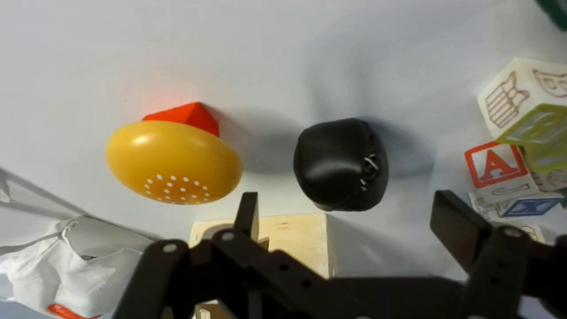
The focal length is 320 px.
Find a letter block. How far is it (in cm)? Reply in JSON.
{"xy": [501, 176], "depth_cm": 20.1}
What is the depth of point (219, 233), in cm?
11.4
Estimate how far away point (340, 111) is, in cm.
19.6
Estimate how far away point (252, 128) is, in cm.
21.2
